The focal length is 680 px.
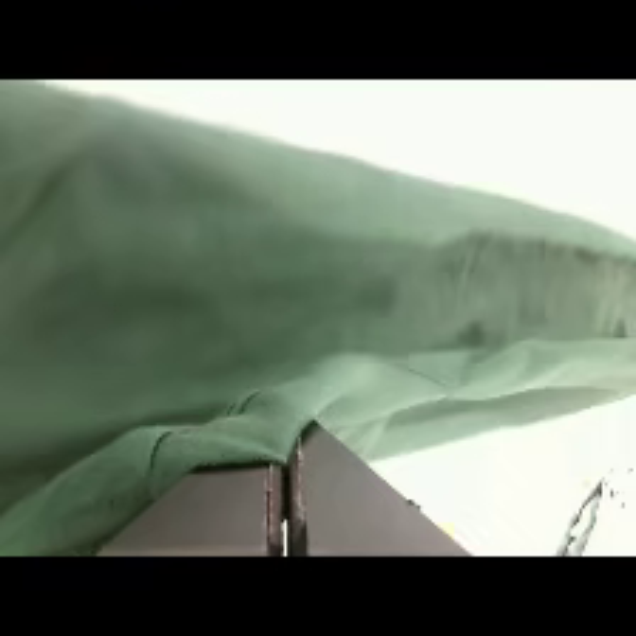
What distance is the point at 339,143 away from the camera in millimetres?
287

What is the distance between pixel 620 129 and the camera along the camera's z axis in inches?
17.68

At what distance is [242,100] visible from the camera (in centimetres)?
24.8

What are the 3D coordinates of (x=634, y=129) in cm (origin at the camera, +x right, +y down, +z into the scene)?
(22.9, -13.5, 46.2)

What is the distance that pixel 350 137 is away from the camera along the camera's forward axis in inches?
11.40

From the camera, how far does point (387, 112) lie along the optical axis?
0.30 m

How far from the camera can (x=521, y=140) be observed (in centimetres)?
37.7

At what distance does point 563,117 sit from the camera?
399 mm

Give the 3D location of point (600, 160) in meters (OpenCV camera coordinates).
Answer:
(0.198, -0.110, 0.445)

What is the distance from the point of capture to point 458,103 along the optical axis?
0.33 meters

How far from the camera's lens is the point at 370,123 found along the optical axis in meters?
0.29

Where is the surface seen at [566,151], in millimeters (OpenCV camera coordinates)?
(164, -108, 413)
